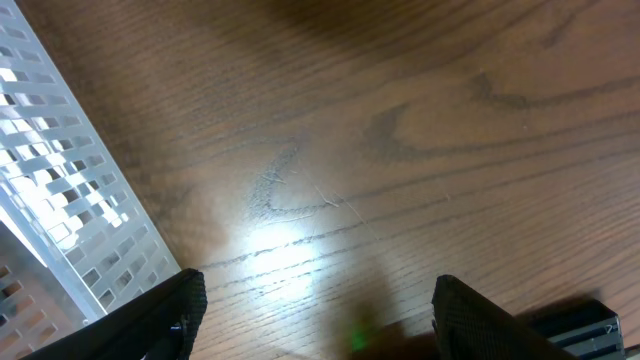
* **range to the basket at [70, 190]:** 0.173 metres.
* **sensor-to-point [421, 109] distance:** 0.220 metres.
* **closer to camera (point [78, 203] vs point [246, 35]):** Point [78, 203].
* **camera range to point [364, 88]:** 0.216 metres.
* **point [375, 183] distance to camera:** 0.233 metres.
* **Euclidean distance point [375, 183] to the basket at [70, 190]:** 0.184 metres.
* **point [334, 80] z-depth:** 0.214 metres.
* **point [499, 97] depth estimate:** 0.219 metres.
